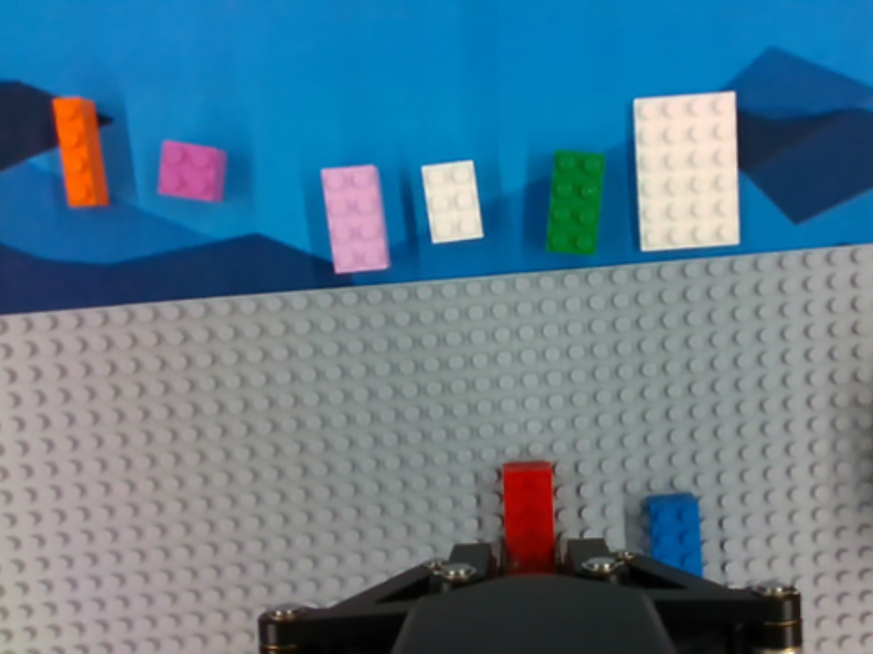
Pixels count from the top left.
(1) In a Cartesian frame with y pointing up over the image, would subtracting the y of the longer pink brick at <351, 184> from the y of the small blue Lego block at <673, 515> give a positive or negative number?
Solution: Negative.
(2) If the photo were flipped horizontally, which side would the small blue Lego block at <673, 515> be on, left or right?
Solution: Left.
(3) If pixels are streamed from the bottom row upward, does the longer pink brick at <351, 184> arrive before the red block at <528, 502>?
Solution: No.
(4) Suppose I rotate this shot 90° counterclockwise to make it portrait. Will the small blue Lego block at <673, 515> sit higher or lower in the frame than the grey baseplate?
Solution: Higher.
(5) A vertical line sweeps across the photo from right to left. Which does it reach last, the red block at <528, 502> or the grey baseplate?
Solution: The grey baseplate.
